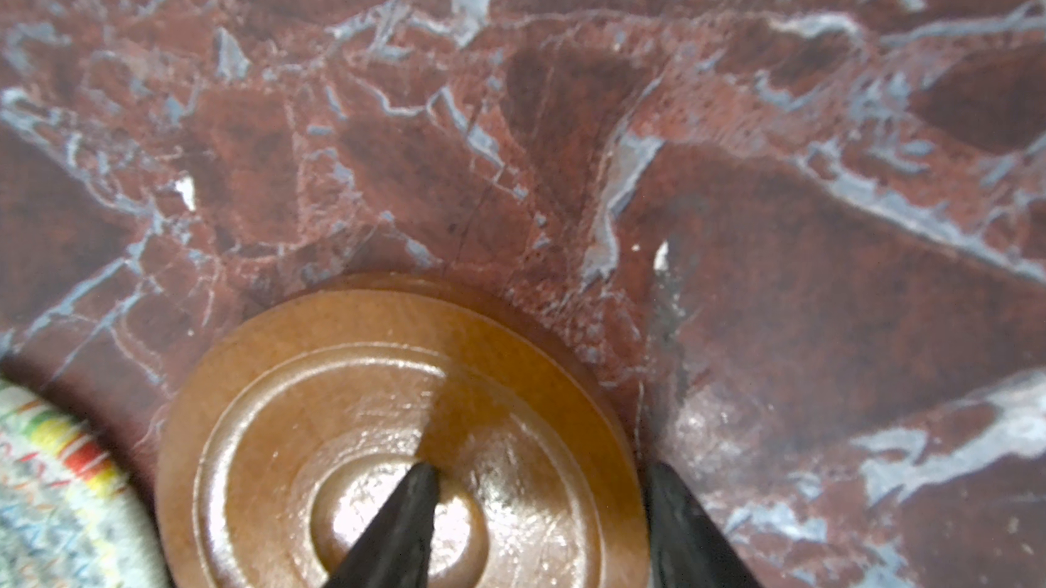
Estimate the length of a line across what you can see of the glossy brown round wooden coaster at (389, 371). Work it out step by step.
True size ~ 9.8 cm
Edges: (162, 444), (627, 444)
Size in the image = 627 - 162 = 465 px
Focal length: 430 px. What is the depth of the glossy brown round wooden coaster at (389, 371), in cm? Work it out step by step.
Distance = focal length * true size / size in the image = 430 * 9.8 / 465 = 9.1 cm
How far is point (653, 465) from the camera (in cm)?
8.9
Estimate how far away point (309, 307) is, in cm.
8.3
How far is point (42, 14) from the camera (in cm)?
8.7
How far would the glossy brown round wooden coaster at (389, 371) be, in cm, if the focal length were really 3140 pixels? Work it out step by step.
Distance = focal length * true size / size in the image = 3140 * 9.8 / 465 = 66.2 cm
